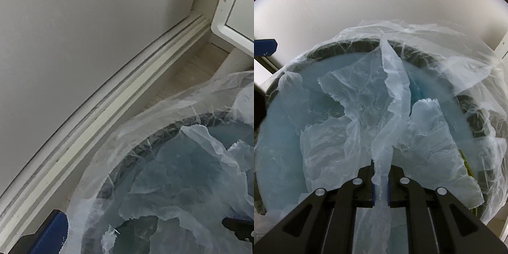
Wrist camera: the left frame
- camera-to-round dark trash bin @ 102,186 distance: 129 millimeters
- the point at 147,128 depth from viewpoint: 146 millimeters
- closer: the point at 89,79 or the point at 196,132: the point at 196,132
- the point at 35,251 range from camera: 73 millimeters
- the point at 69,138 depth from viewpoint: 423 millimeters
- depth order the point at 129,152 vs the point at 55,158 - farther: the point at 55,158
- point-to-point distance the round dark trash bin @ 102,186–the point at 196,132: 74 millimeters
